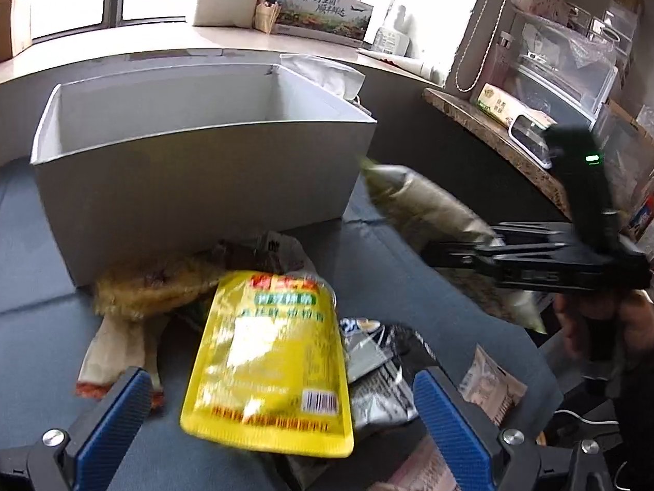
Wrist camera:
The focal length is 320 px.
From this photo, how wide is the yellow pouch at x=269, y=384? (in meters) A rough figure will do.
Width-wise, the yellow pouch at x=269, y=384 comes in at 0.09 meters.
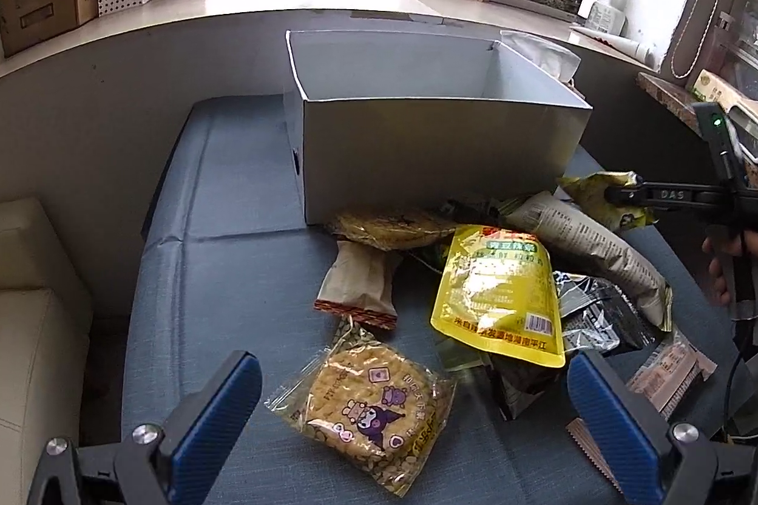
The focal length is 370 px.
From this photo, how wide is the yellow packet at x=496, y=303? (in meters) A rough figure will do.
Width-wise, the yellow packet at x=496, y=303 comes in at 0.08 meters.
